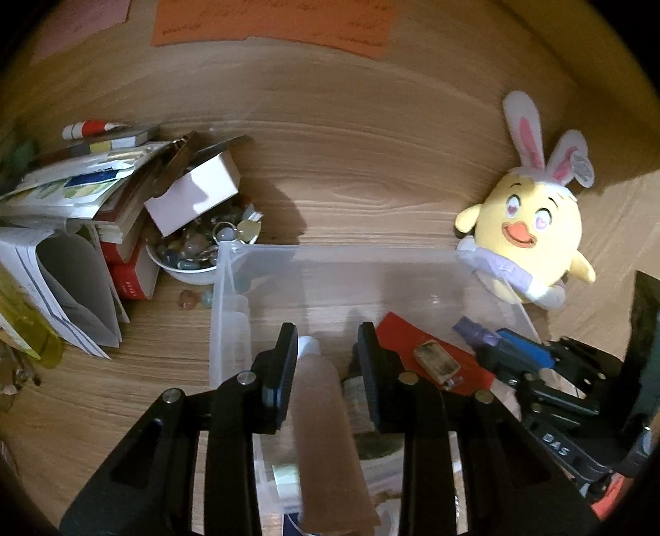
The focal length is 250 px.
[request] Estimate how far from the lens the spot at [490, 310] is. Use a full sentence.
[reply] The spot at [490, 310] lies at roughly 22.9cm from the camera.
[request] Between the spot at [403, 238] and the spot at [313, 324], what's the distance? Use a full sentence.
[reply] The 3D distance between the spot at [403, 238] and the spot at [313, 324] comes to 20.3cm.
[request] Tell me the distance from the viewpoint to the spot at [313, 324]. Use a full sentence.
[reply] The picture puts the spot at [313, 324] at a depth of 22.4cm.
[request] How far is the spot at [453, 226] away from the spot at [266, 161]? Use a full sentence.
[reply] The segment joining the spot at [453, 226] and the spot at [266, 161] has a length of 28.6cm.
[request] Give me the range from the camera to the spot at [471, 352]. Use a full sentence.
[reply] From where the picture was taken, the spot at [471, 352] is about 22.0cm away.
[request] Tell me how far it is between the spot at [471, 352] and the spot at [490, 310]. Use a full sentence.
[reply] The spot at [471, 352] and the spot at [490, 310] are 5.0cm apart.
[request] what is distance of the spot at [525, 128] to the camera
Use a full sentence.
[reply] The range from the camera to the spot at [525, 128] is 20.9cm.
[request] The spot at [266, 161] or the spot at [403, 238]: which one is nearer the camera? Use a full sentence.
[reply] Of the two, the spot at [266, 161] and the spot at [403, 238], the one nearest the camera is the spot at [266, 161].
